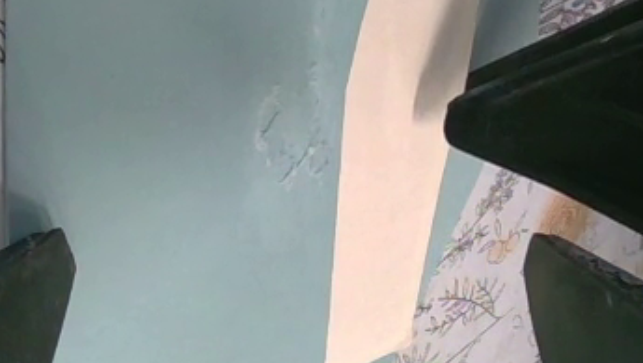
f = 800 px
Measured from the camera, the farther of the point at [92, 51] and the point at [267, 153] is the point at [267, 153].
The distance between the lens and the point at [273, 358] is 8.6 inches.
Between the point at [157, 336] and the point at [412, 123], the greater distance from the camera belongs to the point at [412, 123].
